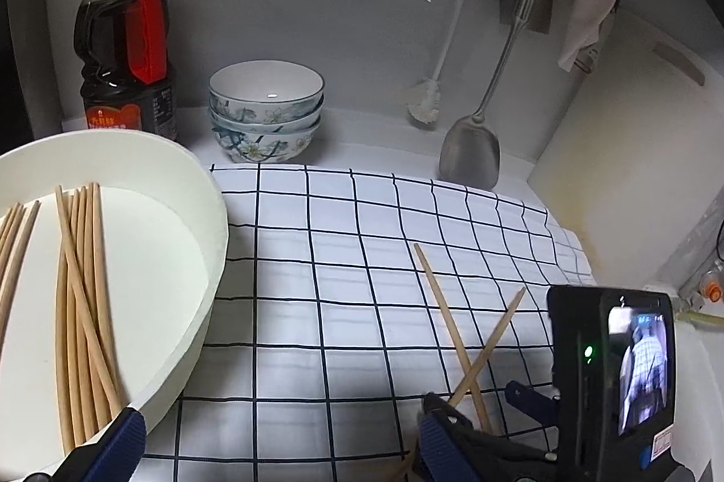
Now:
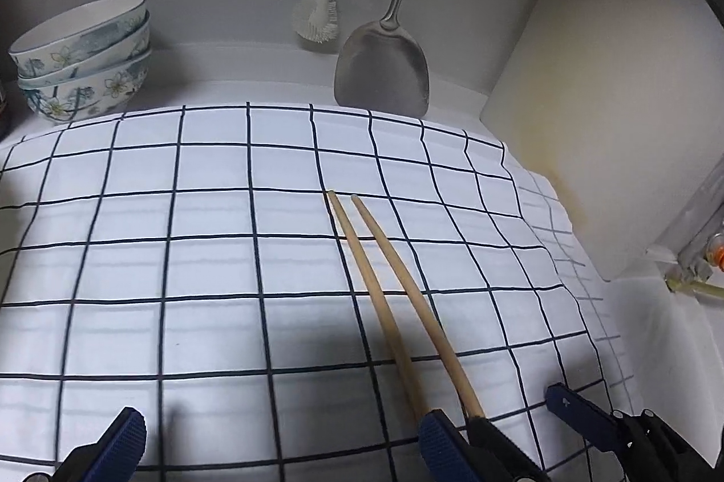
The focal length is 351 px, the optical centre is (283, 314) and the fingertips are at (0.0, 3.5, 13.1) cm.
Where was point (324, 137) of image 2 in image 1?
[441, 205]
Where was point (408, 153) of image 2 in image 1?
[488, 219]
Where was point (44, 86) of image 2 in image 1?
[250, 132]
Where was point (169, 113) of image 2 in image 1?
[339, 174]
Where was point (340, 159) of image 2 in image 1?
[450, 222]
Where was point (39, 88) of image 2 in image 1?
[245, 132]
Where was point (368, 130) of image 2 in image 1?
[465, 202]
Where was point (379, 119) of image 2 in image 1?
[471, 194]
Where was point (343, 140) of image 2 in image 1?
[451, 208]
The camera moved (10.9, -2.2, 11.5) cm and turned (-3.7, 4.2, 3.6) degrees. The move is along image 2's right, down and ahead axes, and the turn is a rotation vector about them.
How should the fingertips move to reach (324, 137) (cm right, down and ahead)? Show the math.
In image 1: (441, 205)
Lens distortion: too large to triangulate
Depth ≈ 23.0 cm
Right of the camera ≈ 3.0 cm
Down from the camera ≈ -12.9 cm
Offset = (right, down, depth) - fingertips = (3.0, -12.9, 23.0) - (0.0, 3.5, 13.1) = (3.0, -16.4, 9.9) cm
Would closing now pinch that exact spot? no
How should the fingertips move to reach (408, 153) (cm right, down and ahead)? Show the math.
In image 1: (488, 219)
Lens distortion: too large to triangulate
Depth ≈ 24.1 cm
Right of the camera ≈ 9.8 cm
Down from the camera ≈ -12.6 cm
Offset = (right, down, depth) - fingertips = (9.8, -12.6, 24.1) - (0.0, 3.5, 13.1) = (9.8, -16.1, 11.0) cm
Would closing now pinch that exact spot? no
